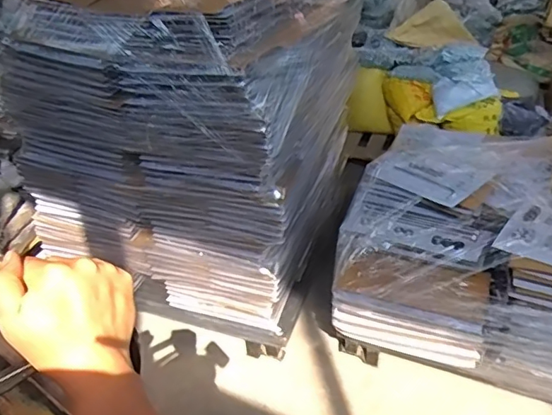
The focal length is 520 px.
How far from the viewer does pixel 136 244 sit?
177.5 centimetres

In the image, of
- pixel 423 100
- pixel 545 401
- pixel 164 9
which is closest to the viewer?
pixel 164 9

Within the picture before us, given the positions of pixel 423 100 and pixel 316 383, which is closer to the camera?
pixel 316 383

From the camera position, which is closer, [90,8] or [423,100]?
[90,8]

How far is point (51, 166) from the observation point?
5.509 ft

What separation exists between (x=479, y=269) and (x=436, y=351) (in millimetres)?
305

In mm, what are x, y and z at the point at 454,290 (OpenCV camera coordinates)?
(519, 241, 1584)

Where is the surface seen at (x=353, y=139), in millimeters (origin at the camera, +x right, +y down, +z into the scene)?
(415, -368, 2829)

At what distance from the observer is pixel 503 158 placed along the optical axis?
78.35 inches

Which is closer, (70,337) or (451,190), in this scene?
(70,337)

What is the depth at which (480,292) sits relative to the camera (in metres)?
1.579

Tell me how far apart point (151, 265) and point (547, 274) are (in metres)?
1.210

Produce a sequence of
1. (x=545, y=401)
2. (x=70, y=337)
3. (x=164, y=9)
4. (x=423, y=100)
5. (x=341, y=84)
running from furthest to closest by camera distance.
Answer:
(x=423, y=100) > (x=341, y=84) > (x=545, y=401) > (x=164, y=9) > (x=70, y=337)

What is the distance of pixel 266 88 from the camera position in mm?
1335

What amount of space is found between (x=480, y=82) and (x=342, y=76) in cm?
97.7

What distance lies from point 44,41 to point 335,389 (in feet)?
4.729

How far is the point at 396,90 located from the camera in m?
2.613

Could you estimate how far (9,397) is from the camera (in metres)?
1.554

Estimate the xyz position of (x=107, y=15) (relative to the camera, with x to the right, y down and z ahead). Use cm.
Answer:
(-47.3, -53.8, 139.1)

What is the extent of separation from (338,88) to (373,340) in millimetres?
881

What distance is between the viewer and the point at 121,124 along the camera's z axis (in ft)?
4.884

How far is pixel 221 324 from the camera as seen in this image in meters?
1.858

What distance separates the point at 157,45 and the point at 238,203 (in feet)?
1.645
